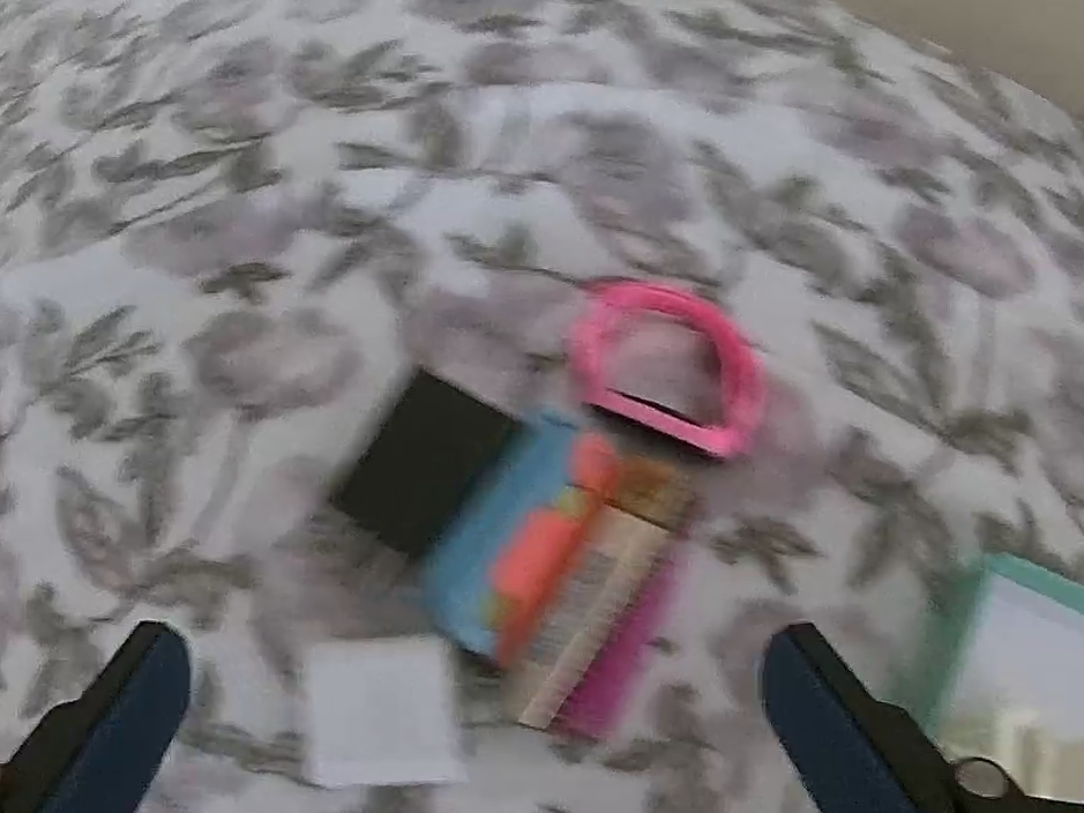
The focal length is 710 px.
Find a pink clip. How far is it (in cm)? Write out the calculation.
Pixel: (740, 383)
Edge pixels: (578, 322), (764, 401)
Span in pixels = sqrt((764 - 578)**2 + (401 - 322)**2) = 202 px
Real span ~ 6.6 cm
Distance from the camera = focal length * real span / span in pixels = 710 * 6.6 / 202 = 23.2 cm
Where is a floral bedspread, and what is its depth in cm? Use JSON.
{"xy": [35, 368], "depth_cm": 26.8}
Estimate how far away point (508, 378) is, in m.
0.245
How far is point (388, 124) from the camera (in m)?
0.295
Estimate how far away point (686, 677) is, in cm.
20.1
